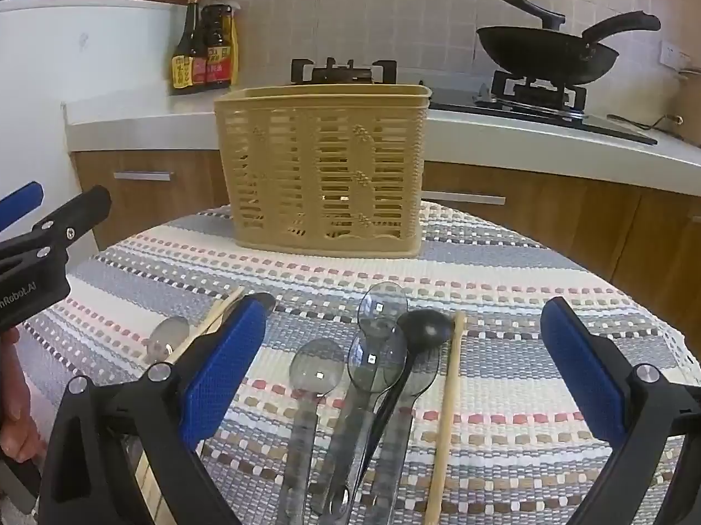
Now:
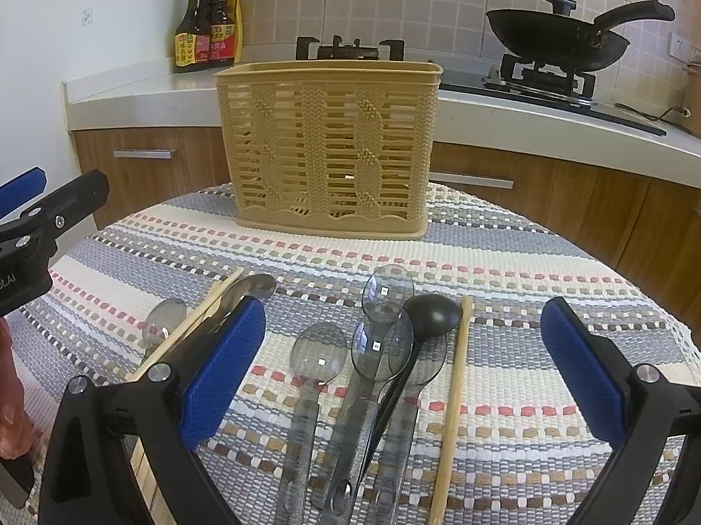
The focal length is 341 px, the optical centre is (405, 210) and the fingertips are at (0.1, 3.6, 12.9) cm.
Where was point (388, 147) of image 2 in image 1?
[380, 169]
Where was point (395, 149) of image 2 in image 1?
[388, 170]
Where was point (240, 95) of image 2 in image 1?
[237, 120]
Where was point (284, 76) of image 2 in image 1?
[279, 102]
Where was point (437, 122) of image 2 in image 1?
[426, 143]
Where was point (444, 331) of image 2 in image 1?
[437, 345]
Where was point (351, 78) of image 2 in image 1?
[343, 103]
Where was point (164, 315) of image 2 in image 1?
[167, 333]
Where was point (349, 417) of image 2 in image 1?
[346, 427]
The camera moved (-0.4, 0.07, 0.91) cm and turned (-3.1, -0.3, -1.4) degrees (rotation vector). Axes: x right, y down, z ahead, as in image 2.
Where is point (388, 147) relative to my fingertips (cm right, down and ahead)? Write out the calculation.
In image 1: (380, 169)
Lens distortion: small
Without the rotation = (380, 169) rotated by (3.1, 0.3, 1.4) degrees = (383, 150)
Parallax in x = 383 - 388 = -5 px, too small to triangulate
Estimated depth ≈ 23.3 cm
Right of the camera = (x - centre x) * depth / focal length = (388 - 405) * 23.3 / 341 = -1.2 cm
Down from the camera = (y - centre y) * depth / focal length = (147 - 210) * 23.3 / 341 = -4.3 cm
From the fingertips = (right, down, depth) - fingertips = (-1.2, -4.3, 23.3) - (0.1, 3.6, 12.9) = (-1.3, -7.9, 10.4) cm
Would the fingertips close on that exact spot? no
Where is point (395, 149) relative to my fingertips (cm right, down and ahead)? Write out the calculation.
In image 1: (388, 170)
Lens distortion: small
Without the rotation = (388, 170) rotated by (3.1, 0.3, 1.4) degrees = (391, 151)
Parallax in x = 391 - 395 = -4 px, too small to triangulate
Estimated depth ≈ 23.4 cm
Right of the camera = (x - centre x) * depth / focal length = (395 - 405) * 23.4 / 341 = -0.7 cm
Down from the camera = (y - centre y) * depth / focal length = (149 - 210) * 23.4 / 341 = -4.2 cm
From the fingertips = (right, down, depth) - fingertips = (-0.7, -4.2, 23.4) - (0.1, 3.6, 12.9) = (-0.8, -7.8, 10.5) cm
Would the fingertips close on that exact spot? no
